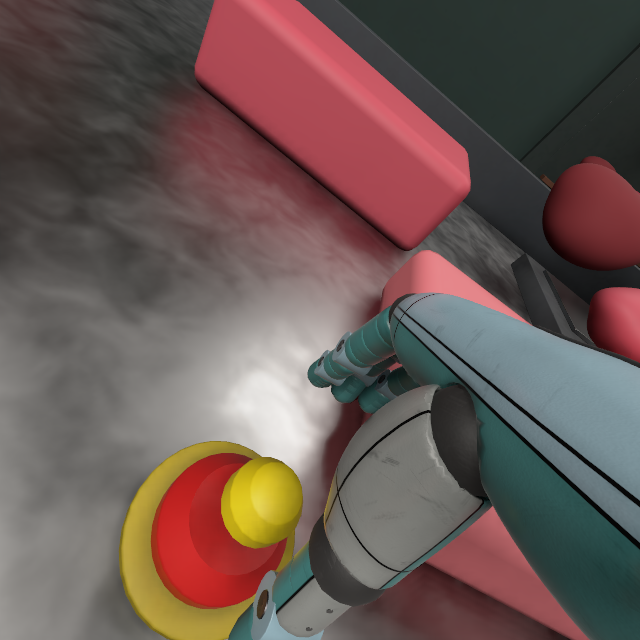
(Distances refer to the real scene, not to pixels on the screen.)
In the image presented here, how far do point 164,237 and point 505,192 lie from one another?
1.129m

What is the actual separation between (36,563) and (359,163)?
0.578 m

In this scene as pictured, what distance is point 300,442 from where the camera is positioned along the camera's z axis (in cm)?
29.4

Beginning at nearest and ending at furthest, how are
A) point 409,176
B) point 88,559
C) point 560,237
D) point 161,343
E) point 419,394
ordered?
point 419,394
point 88,559
point 161,343
point 409,176
point 560,237

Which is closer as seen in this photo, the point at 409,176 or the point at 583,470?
the point at 583,470

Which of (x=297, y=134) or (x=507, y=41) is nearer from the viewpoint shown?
(x=297, y=134)

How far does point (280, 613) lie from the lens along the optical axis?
0.372 ft

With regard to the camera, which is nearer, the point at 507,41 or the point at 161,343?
the point at 161,343

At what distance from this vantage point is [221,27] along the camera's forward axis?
52.0cm

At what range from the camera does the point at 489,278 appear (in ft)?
2.745

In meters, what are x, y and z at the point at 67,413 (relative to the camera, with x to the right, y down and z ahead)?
(-0.156, 0.058, 0.217)

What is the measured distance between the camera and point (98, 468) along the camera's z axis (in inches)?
8.24

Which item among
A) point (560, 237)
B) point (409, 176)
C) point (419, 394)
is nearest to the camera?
point (419, 394)

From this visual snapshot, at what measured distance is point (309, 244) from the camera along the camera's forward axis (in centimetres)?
48.7

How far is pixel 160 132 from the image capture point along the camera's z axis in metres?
0.451

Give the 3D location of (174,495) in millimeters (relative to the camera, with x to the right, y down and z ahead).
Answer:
(-81, 98, 197)

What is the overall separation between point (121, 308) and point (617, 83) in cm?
314.8

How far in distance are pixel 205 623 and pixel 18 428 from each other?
0.149 metres

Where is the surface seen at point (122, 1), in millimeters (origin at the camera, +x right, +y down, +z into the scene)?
(-353, -570, 629)

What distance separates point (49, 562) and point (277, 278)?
0.298 metres

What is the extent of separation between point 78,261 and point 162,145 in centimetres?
23.0

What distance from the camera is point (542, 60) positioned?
90.74 inches

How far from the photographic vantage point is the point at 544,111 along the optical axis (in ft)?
8.077
